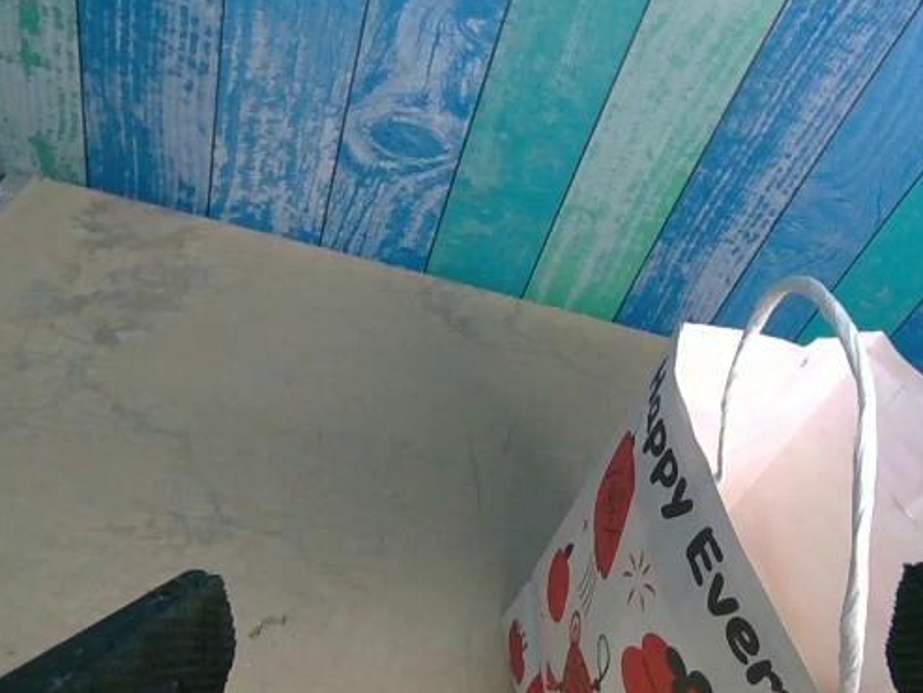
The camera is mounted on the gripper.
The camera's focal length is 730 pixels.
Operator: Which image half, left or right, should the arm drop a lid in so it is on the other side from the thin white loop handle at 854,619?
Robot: left
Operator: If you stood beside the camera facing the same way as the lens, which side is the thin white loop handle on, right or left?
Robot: right
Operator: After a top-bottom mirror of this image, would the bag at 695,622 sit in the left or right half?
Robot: right
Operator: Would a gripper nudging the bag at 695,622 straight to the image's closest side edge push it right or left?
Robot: right
